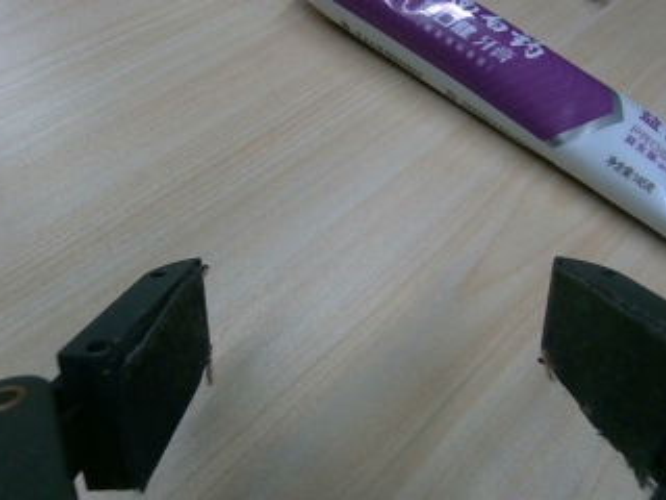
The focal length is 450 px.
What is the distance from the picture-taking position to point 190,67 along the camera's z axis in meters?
0.17

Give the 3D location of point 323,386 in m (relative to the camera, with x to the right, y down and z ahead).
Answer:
(-0.002, 0.035, 0.117)

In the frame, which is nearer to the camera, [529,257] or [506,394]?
[506,394]

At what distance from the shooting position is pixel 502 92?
0.15m

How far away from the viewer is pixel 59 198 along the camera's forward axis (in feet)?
0.45

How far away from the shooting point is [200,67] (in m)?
0.17

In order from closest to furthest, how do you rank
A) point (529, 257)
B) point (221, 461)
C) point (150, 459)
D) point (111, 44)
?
point (150, 459) → point (221, 461) → point (529, 257) → point (111, 44)

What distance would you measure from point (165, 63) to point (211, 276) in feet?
0.30

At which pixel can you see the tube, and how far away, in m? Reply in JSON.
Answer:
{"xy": [565, 103], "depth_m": 0.147}

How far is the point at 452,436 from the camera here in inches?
4.48

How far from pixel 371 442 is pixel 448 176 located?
0.09 meters

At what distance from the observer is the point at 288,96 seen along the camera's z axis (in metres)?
0.17

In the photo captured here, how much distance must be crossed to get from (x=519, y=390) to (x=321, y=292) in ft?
0.20

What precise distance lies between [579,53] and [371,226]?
134 millimetres

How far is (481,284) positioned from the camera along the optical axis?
0.444 ft

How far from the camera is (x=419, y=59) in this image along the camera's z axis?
0.16 metres

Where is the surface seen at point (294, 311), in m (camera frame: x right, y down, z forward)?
(-0.011, 0.017, 0.126)

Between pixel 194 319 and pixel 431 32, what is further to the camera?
pixel 431 32
